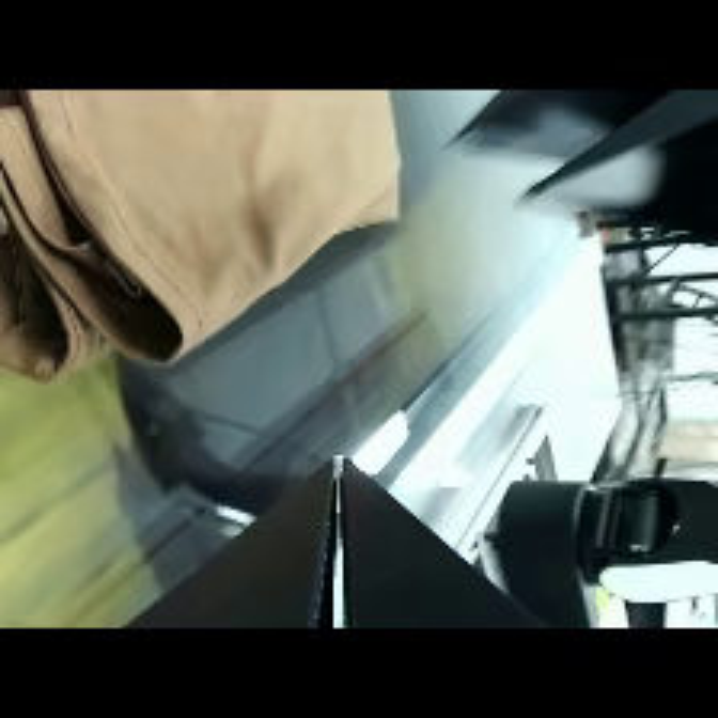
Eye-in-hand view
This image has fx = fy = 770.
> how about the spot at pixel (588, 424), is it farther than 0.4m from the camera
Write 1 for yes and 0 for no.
1
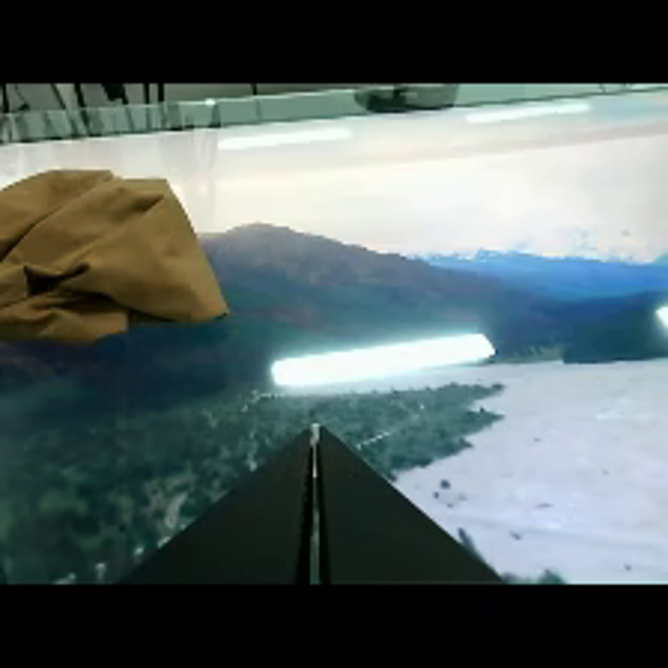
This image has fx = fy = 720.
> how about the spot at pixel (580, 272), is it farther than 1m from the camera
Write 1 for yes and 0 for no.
0
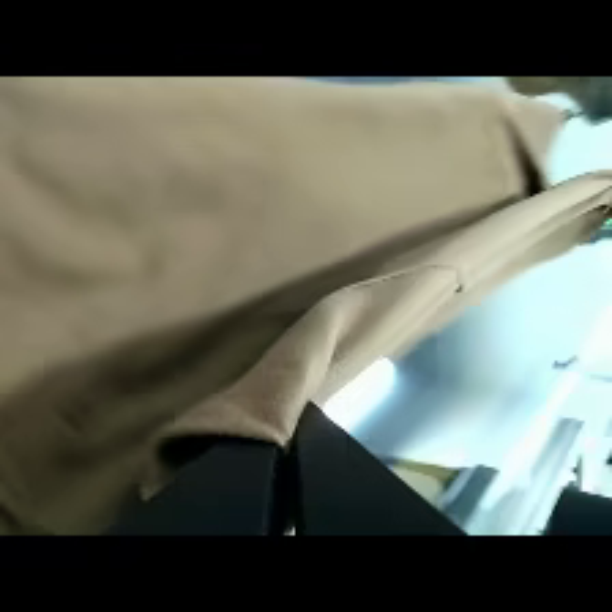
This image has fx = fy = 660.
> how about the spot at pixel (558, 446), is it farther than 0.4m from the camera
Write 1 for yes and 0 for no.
1
